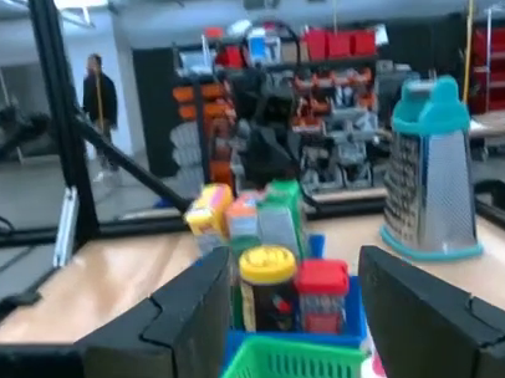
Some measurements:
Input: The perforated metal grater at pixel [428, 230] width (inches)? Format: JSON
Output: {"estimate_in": 4.7}
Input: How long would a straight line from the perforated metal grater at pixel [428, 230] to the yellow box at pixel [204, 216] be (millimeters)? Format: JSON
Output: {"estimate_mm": 313}
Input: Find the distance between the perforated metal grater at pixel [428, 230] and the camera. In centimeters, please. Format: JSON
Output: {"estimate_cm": 55.2}
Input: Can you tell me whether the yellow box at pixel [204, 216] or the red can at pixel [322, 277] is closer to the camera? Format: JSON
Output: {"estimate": "red can"}
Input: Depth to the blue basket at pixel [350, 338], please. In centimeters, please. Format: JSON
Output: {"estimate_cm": 31.6}
